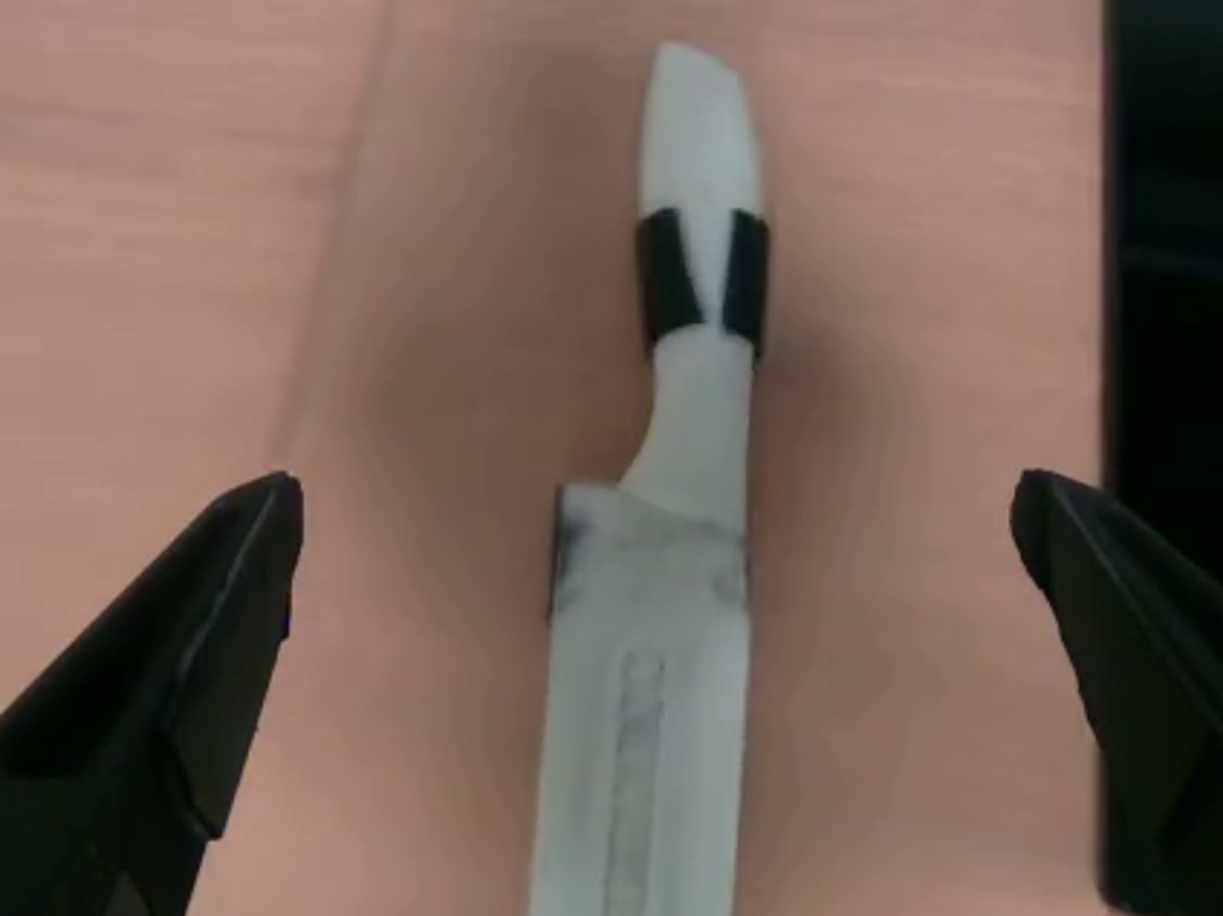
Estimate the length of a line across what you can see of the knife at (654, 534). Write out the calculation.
True size ≈ 4.4 cm
Edge pixels: (556, 528), (744, 540)
Size in the image = √((744 - 556)² + (540 - 528)²) = 188 px
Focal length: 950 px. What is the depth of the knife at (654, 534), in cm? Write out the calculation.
Depth = focal length · true size / size in the image = 950 · 4.4 / 188 = 22.2 cm
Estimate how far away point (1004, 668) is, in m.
0.23
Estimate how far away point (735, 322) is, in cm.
23.3
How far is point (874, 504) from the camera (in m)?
0.24
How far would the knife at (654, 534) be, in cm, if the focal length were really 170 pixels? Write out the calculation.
Depth = focal length · true size / size in the image = 170 · 4.4 / 188 = 4.0 cm
